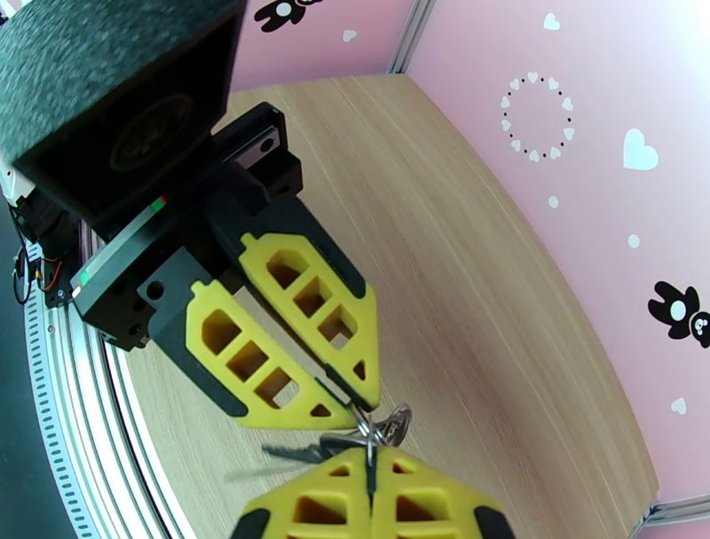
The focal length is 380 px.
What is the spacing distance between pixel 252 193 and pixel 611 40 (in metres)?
0.609

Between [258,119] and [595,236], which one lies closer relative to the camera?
[258,119]

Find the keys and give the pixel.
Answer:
(296, 453)

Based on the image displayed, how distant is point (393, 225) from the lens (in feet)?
1.854

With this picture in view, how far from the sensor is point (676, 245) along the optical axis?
1.353 ft

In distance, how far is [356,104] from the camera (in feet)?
2.269

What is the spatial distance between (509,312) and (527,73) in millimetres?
435

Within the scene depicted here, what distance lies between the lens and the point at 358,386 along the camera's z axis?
0.353 ft

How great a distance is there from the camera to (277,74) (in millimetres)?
709

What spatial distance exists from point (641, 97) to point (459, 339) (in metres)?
0.474

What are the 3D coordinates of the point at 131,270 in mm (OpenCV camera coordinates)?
(-72, -3, 96)

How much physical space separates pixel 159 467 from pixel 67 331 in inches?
8.51

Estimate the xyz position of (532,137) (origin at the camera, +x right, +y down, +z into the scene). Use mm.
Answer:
(304, -262, 603)

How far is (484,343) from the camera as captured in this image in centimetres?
51.2

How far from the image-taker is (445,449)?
16.76 inches

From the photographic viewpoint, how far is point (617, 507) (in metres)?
0.432

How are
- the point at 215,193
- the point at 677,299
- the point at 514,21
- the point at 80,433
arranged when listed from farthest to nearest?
the point at 514,21 → the point at 677,299 → the point at 80,433 → the point at 215,193

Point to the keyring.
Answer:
(392, 426)

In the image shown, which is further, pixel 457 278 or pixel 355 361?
pixel 457 278
